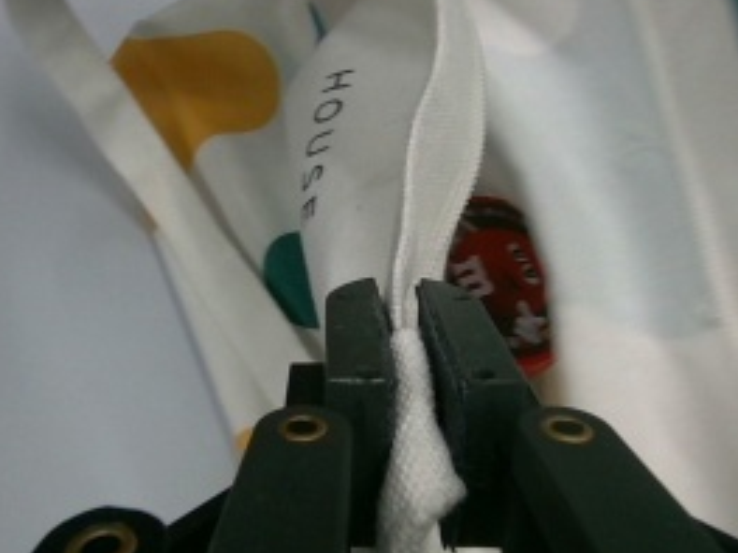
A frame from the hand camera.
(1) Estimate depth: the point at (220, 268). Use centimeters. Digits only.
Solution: 24.2
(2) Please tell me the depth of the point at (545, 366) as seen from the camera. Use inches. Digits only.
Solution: 7.6
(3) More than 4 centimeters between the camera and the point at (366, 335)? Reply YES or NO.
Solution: YES
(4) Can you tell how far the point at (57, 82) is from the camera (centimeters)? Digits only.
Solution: 25.3
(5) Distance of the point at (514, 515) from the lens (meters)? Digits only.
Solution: 0.074
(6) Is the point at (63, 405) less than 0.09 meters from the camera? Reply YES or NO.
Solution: NO
